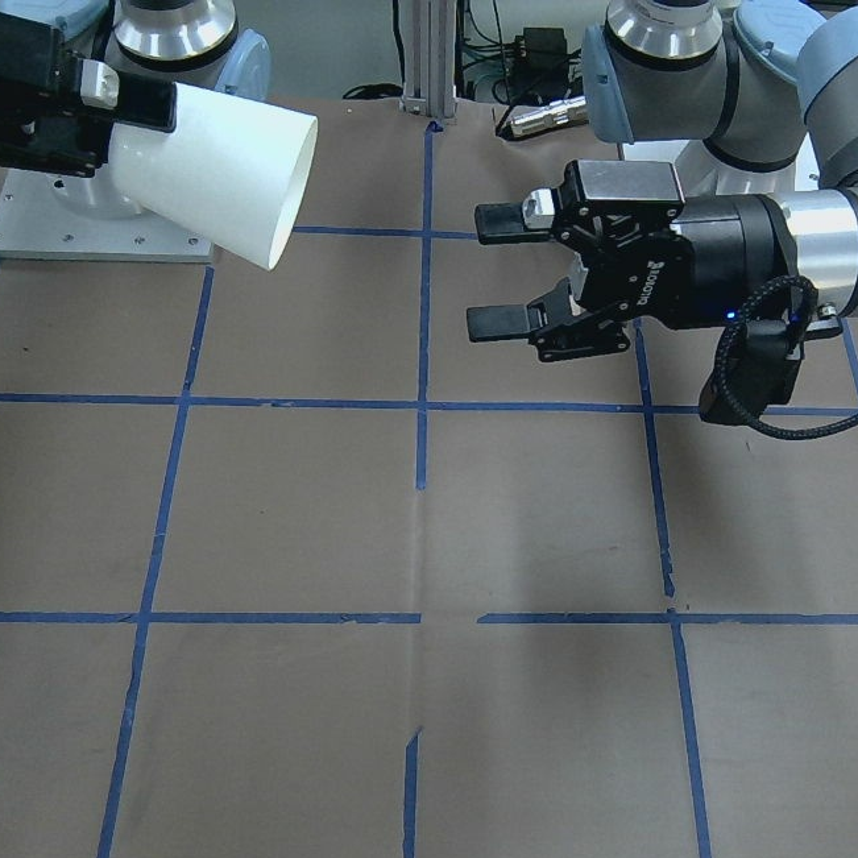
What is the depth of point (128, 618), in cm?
83.7
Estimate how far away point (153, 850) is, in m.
0.740
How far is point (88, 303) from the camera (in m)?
1.019
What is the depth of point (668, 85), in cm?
92.0
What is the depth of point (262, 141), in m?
0.430
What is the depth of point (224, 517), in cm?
90.0
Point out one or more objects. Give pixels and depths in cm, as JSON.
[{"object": "silver metal cylinder", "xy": [560, 114], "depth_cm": 118.0}, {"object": "aluminium frame post", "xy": [430, 90], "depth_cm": 116.1}]
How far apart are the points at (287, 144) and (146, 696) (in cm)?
54.7
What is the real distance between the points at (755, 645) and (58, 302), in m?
0.825
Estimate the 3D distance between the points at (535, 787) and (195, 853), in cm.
28.3
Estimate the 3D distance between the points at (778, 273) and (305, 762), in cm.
54.9
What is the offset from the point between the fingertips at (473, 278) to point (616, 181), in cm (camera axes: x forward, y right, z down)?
-5.6, 7.4, -3.7
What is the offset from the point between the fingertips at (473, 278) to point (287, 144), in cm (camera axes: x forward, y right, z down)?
-9.2, -8.6, -4.3
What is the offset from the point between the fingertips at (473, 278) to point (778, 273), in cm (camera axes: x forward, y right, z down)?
-0.8, 17.1, -0.1
